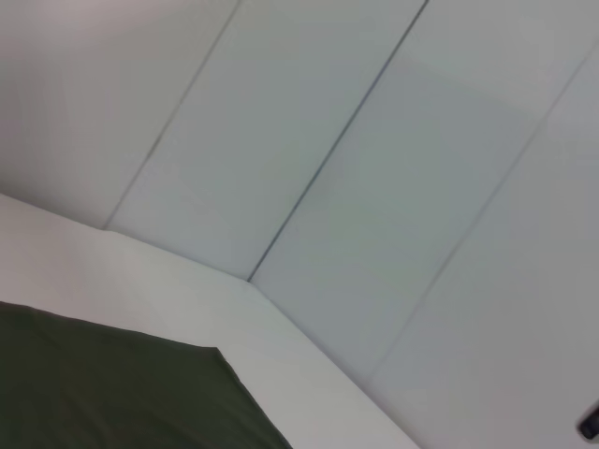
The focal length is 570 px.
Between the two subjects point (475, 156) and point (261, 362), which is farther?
point (475, 156)

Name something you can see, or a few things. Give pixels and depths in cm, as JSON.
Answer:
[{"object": "shirt", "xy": [103, 393], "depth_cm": 54.8}, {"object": "wall panels", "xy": [374, 187], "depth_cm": 117.3}]

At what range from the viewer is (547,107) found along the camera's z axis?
1.004m

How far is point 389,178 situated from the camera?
45.56 inches

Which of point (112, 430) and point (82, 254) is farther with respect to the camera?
point (82, 254)

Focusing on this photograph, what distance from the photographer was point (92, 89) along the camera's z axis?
90.6cm

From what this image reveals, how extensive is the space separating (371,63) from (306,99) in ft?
0.543

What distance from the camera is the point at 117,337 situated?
669 mm

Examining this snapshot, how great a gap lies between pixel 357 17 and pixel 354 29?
2.3 cm

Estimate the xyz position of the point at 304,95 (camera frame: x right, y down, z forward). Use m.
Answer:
(0.023, -0.265, 1.140)

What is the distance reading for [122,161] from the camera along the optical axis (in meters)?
0.995

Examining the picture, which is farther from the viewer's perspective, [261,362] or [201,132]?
[201,132]

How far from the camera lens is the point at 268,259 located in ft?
4.251

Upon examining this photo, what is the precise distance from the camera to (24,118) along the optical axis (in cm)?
87.0

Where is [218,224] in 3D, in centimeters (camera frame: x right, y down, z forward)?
(-15.5, -0.9, 118.2)

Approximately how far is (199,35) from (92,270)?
0.431 meters

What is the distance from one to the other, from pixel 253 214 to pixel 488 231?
48.0cm

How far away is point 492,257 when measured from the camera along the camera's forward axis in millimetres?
994
